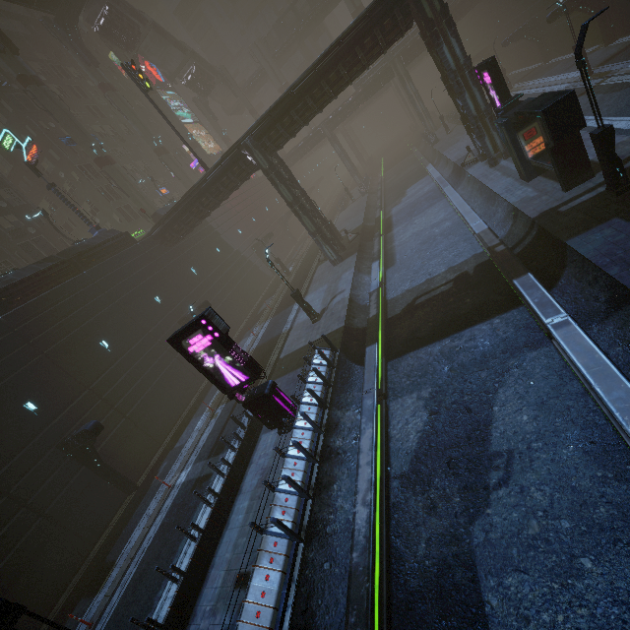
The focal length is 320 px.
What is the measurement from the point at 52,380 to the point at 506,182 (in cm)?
2888

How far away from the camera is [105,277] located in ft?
77.3

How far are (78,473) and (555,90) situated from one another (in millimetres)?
43831

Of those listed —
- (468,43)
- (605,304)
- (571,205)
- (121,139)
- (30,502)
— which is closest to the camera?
(605,304)

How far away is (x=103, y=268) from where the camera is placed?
23.7 metres

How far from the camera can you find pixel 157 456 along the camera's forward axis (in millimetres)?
20453

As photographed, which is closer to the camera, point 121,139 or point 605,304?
point 605,304

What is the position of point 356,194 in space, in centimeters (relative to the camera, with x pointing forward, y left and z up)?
(5228, -694, 2001)

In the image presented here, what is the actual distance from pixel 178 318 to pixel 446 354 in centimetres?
2277

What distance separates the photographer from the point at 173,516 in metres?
13.9

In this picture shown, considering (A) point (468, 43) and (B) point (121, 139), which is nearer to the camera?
(B) point (121, 139)

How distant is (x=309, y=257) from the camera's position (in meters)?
37.7

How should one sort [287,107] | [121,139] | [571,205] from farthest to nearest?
[121,139]
[287,107]
[571,205]

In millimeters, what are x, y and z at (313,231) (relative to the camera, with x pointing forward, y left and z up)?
(26391, 124, 6969)

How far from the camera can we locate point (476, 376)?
10750mm

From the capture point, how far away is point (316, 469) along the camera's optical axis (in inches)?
416

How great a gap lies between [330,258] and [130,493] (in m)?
21.6

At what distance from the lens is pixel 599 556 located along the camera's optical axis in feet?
19.4

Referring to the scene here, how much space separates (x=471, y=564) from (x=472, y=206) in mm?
20909

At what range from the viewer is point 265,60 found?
188 ft

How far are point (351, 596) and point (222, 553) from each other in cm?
512

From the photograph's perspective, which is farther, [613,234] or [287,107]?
[287,107]

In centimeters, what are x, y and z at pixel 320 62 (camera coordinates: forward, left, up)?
(2044, -35, 1638)
